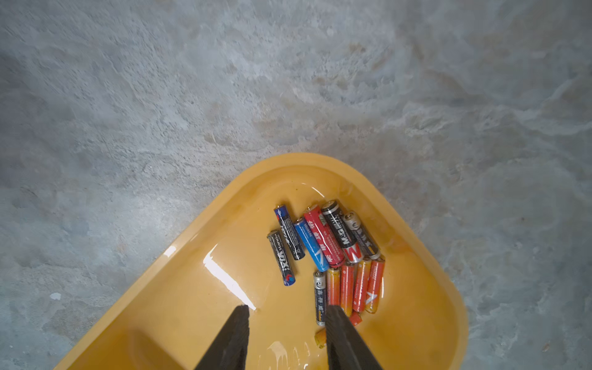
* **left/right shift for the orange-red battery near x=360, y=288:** 5.9 cm to the right
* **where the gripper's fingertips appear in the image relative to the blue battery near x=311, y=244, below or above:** below
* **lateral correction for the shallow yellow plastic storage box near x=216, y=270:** left
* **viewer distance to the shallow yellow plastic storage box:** 17.9 cm
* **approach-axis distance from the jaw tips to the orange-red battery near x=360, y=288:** 5.8 cm
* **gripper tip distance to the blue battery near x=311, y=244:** 7.2 cm
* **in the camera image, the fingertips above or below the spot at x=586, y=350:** above
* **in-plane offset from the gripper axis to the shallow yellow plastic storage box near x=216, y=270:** 6.2 cm to the left, 4.6 cm down
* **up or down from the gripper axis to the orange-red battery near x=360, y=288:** down
